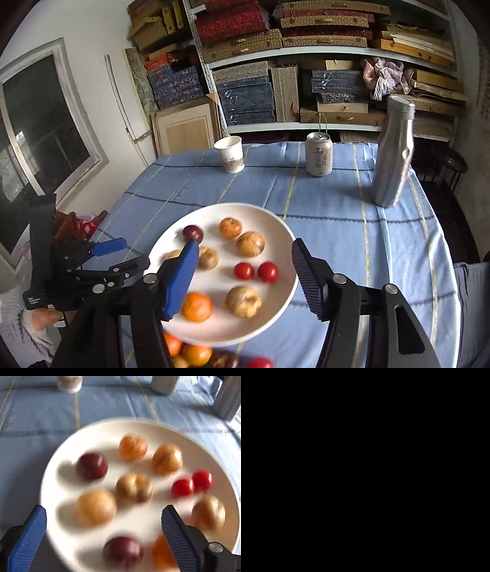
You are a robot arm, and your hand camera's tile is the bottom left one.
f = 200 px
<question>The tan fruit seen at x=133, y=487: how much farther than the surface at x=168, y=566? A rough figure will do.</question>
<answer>2 inches</answer>
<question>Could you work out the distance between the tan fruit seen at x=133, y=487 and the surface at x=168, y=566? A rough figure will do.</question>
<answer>4 inches</answer>
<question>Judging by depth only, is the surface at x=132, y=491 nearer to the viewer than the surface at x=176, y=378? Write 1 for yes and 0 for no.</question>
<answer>1</answer>
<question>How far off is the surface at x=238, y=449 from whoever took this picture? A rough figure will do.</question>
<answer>14 inches</answer>
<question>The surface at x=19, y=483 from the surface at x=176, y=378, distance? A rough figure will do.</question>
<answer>15 inches</answer>
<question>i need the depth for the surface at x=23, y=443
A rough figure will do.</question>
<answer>11 inches</answer>
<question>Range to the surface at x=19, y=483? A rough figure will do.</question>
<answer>9 inches</answer>
